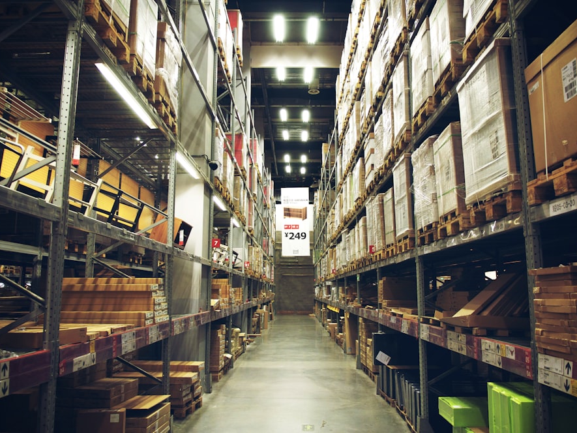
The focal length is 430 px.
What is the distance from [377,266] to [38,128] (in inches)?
209

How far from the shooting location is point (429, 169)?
14.7ft

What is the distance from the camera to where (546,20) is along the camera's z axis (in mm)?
3204

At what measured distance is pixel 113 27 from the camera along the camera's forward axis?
11.4 ft

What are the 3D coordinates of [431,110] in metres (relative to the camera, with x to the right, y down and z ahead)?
(1.49, -1.11, 4.47)

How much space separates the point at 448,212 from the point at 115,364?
435 cm

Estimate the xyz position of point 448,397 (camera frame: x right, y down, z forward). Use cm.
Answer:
(151, 171, 405)

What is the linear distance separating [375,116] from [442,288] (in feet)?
11.2

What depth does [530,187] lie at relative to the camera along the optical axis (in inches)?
102

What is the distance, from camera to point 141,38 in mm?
4086

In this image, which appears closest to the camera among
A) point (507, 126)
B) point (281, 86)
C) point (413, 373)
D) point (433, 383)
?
point (507, 126)

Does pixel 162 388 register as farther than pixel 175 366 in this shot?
No

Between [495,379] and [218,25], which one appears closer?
[495,379]

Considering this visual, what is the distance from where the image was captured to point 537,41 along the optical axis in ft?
10.7

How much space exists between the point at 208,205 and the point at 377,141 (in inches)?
125

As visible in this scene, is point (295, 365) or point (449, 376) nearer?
point (449, 376)

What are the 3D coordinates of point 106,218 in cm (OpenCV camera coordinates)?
(-310, 4, 736)

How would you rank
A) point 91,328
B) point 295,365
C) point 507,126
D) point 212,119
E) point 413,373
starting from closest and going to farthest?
point 507,126 → point 91,328 → point 413,373 → point 212,119 → point 295,365

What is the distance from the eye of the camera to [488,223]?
3271 mm

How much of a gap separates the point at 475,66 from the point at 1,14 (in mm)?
3671

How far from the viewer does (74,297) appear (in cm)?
443

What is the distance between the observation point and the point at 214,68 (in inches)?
332

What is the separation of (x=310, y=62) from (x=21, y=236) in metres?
13.0
